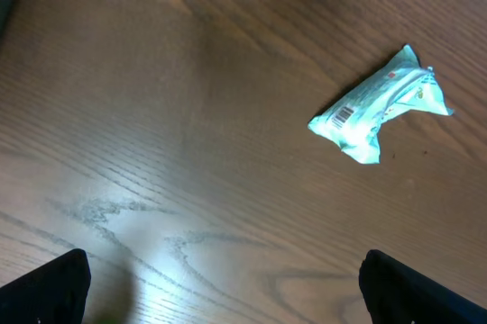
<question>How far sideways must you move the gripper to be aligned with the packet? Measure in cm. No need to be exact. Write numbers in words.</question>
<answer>sixteen centimetres right</answer>
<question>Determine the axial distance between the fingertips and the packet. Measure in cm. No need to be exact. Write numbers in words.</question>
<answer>nineteen centimetres</answer>
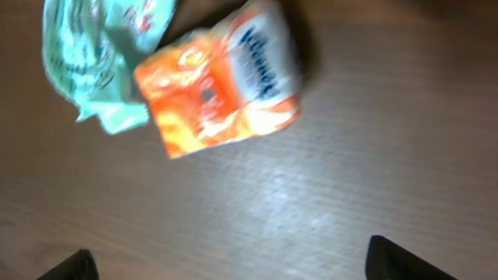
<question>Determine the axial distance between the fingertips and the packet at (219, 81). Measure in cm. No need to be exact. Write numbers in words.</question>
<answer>seven centimetres</answer>
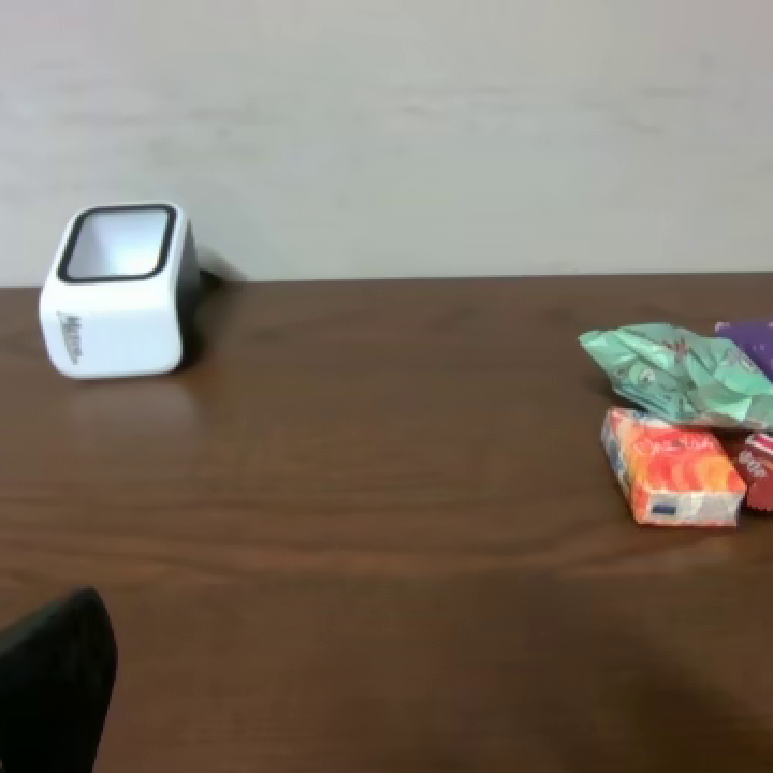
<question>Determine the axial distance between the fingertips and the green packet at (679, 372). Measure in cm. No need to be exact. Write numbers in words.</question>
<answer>twenty-seven centimetres</answer>
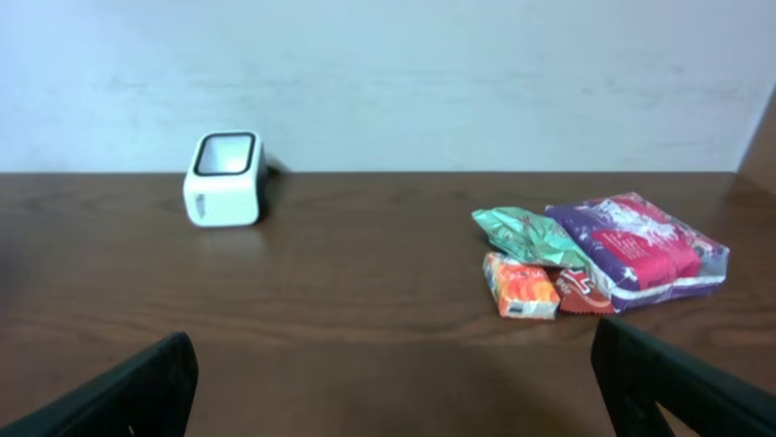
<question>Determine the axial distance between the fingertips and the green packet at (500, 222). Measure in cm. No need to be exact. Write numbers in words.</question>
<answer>thirty-one centimetres</answer>
